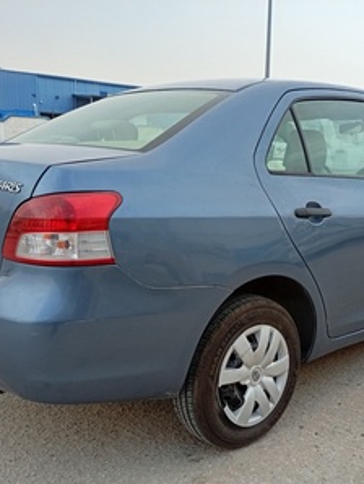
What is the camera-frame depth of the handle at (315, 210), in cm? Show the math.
Edge pixels: (294, 210), (331, 212)
Actual span across the line of sight: about 14.8 cm
Span in the image = sqrt((331 - 294)^2 + (212 - 210)^2) = 37 px
Focal length: about 580 px
Distance from the camera = focal length * actual span / span in the image = 580 * 14.8 / 37 = 232.0 cm
